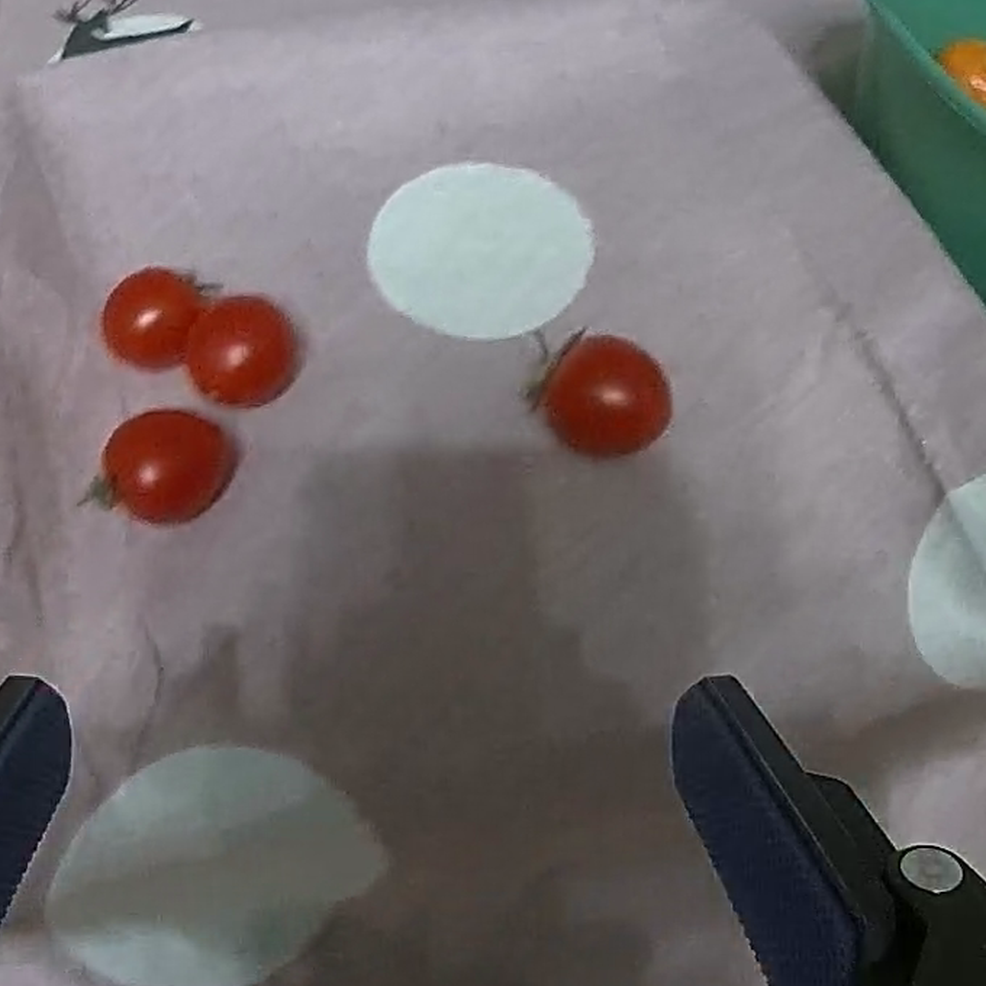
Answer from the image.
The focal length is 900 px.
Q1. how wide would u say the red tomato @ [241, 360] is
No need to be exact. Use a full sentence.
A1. A grasp on the red tomato @ [241, 360] requires a jaw opening of about 3 cm.

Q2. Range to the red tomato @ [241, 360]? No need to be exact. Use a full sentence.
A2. The red tomato @ [241, 360] appears at a camera distance of 22 cm.

